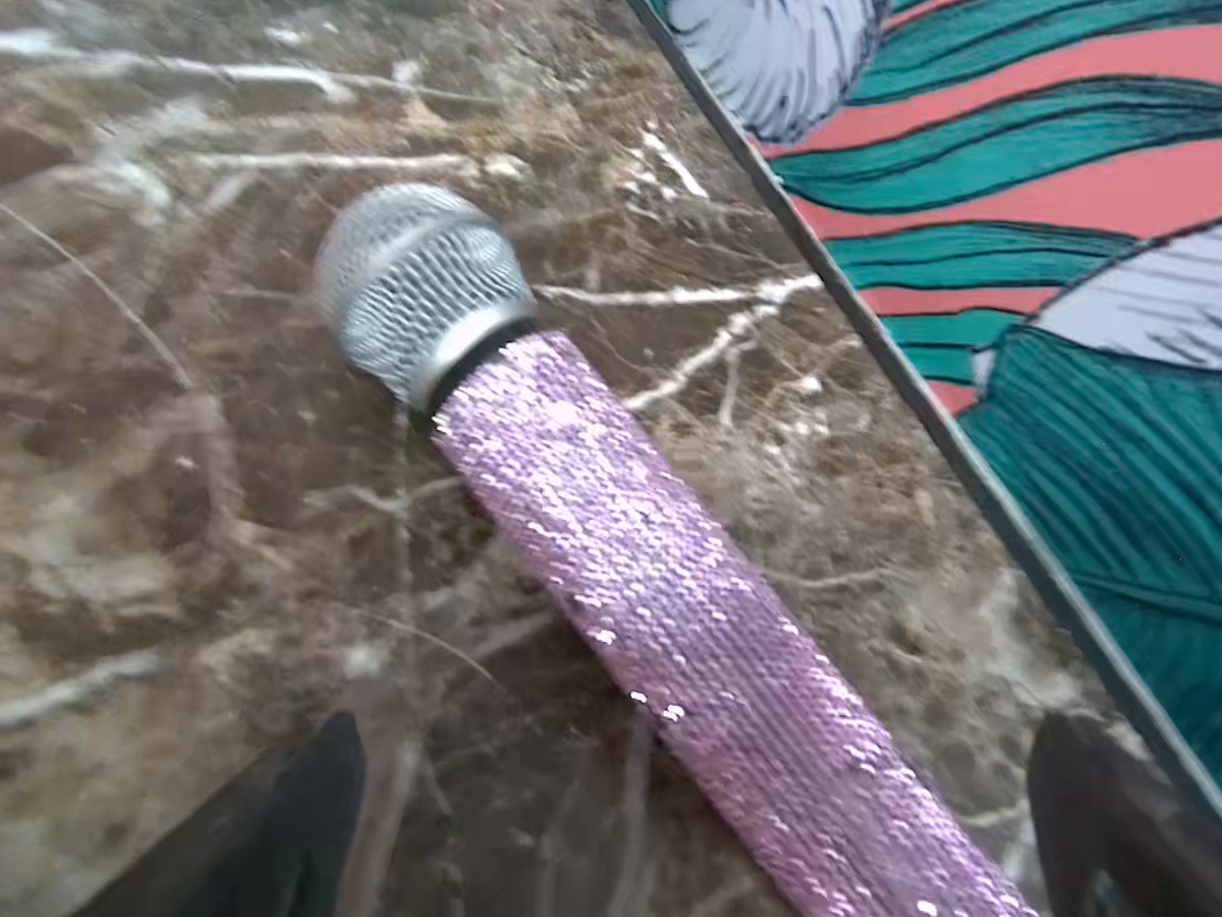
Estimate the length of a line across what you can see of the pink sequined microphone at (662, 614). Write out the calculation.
Real size ≈ 3.5 cm
Edge pixels: (602, 662), (742, 552)
Size in pixels = √((742 - 602)² + (662 - 552)²) = 178 px
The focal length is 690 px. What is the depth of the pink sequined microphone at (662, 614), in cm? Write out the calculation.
Depth = focal length × real size / size in pixels = 690 × 3.5 / 178 = 13.6 cm
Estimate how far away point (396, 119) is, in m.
0.24
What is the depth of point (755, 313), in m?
0.25
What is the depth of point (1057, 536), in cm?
29.9
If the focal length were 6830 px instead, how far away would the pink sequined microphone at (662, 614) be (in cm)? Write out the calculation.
Depth = focal length × real size / size in pixels = 6830 × 3.5 / 178 = 134.3 cm
